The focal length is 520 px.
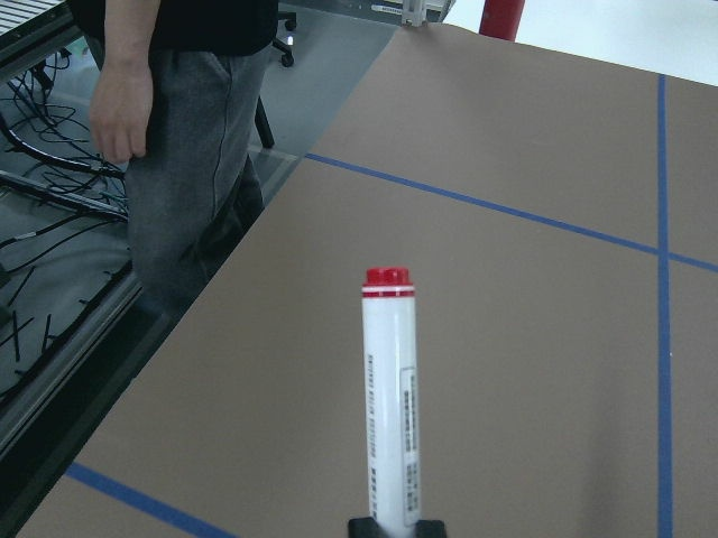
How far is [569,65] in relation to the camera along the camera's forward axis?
78.0cm

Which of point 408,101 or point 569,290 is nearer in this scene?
point 569,290

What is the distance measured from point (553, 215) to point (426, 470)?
0.32 metres

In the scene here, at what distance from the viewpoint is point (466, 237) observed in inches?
21.36

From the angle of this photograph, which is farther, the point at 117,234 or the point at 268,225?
the point at 117,234

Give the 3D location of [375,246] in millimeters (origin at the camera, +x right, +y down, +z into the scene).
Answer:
(17, -26, 531)

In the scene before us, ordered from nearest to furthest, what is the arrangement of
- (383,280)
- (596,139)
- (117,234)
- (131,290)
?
(383,280) → (596,139) → (131,290) → (117,234)

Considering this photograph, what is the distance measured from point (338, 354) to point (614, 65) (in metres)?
0.65

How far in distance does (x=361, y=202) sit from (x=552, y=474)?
1.067ft

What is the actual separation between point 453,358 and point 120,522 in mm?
280

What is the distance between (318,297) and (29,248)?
1.43m

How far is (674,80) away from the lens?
76.1 cm

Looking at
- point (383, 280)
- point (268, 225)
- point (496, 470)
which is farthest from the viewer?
point (268, 225)

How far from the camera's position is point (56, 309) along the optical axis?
1418mm

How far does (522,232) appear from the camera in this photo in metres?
0.55

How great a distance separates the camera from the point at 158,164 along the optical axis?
82.2 cm

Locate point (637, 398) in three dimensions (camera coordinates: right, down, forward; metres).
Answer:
(0.230, 0.105, 0.429)

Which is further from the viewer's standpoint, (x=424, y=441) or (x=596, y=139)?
(x=596, y=139)

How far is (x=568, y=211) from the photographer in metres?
0.57

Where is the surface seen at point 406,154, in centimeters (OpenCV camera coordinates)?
(5.8, -14.2, 63.0)

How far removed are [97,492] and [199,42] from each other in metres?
0.59

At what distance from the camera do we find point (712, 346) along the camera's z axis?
463 millimetres

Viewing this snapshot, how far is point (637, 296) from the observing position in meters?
0.50
